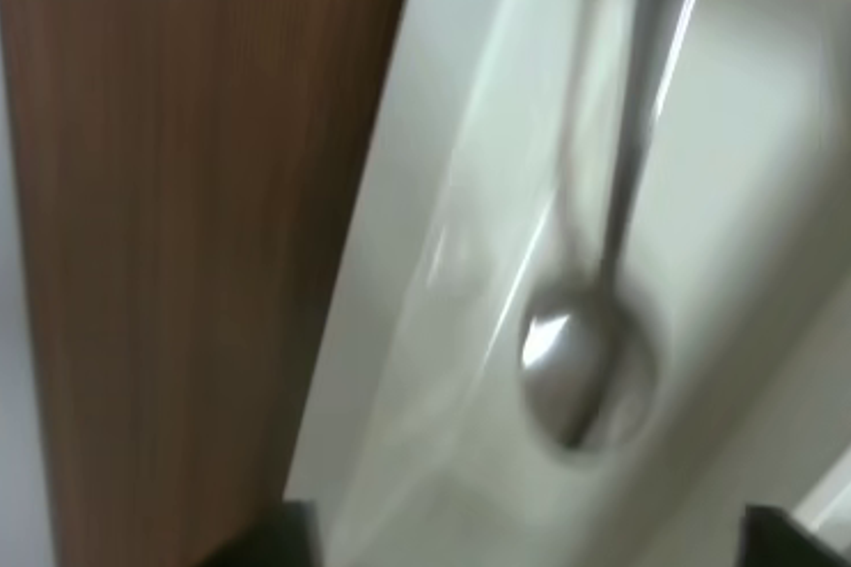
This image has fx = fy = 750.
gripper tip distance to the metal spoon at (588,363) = 5 inches
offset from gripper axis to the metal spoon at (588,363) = 1 inch to the right, 2 inches down
